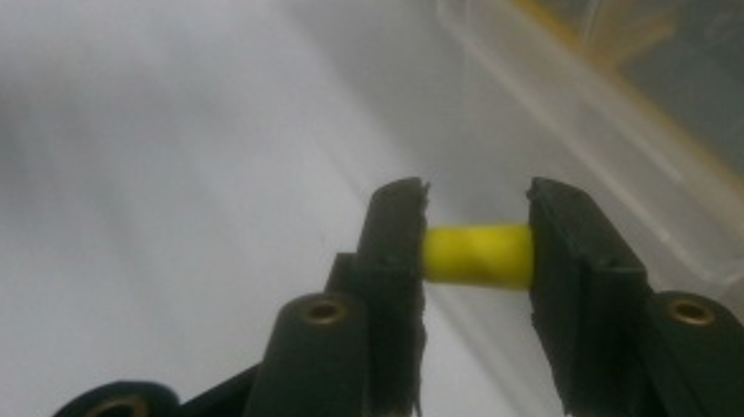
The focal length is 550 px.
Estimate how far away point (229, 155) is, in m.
0.253
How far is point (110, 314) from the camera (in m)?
0.208
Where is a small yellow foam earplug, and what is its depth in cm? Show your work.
Pixel: (474, 256)
Endpoints: (478, 226), (478, 284)
Size in the image = 284 - 226 = 58 px
Physical size ~ 1.0 cm
Distance from the camera = focal length * physical size / size in the image = 550 * 1.0 / 58 = 9.5 cm
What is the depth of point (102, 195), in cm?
23.8
